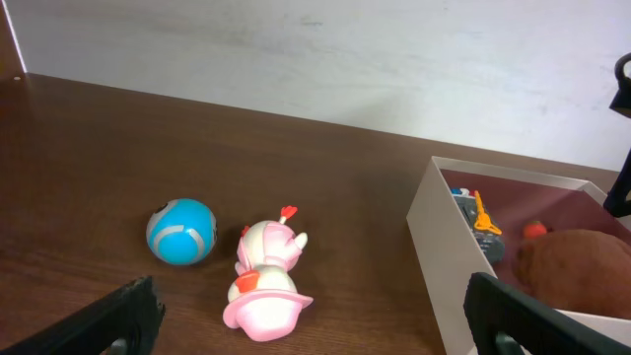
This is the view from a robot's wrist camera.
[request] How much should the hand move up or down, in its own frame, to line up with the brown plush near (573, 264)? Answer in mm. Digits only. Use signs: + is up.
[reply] -129
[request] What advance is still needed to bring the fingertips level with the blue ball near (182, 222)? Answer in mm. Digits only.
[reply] 152
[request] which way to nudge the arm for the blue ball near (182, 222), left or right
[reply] left
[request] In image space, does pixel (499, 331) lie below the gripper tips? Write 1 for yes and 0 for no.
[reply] 1
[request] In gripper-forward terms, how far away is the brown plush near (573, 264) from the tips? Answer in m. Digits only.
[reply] 0.159
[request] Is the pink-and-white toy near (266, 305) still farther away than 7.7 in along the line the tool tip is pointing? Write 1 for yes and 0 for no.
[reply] 0
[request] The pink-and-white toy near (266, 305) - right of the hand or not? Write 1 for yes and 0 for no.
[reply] 0
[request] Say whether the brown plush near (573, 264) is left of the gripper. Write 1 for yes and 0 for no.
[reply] 0
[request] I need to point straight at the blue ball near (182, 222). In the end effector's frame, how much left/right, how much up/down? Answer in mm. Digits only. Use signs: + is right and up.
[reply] -111, -78
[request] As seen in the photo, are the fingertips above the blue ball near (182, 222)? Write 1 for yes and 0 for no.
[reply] 0
